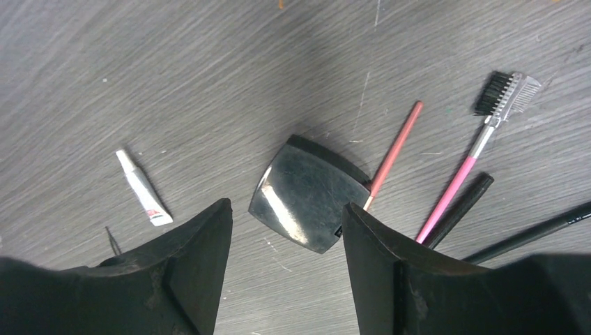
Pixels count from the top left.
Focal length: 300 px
Sorting the white tube @ 161,218 and the red pencil @ 396,146 by pixel x in ascending order, which comes first, the white tube @ 161,218 or the red pencil @ 396,146?
The white tube

With x increasing toward the image's left edge, which of the red pencil @ 396,146 or the black pencil @ 548,227 has the larger x?
The red pencil

If the robot grabbed the white tube @ 161,218 when it meant to grab the black compact @ 313,181, did it err to the right or left?
Left

If a waterline drawn on the image rose steadily from its bottom edge, which of the pink brush @ 509,92 or the white tube @ 161,218 would it reach first?
The white tube

If you pull the pink brush @ 509,92 toward the centre of the photo, on which side of it are you, left or right?
Left

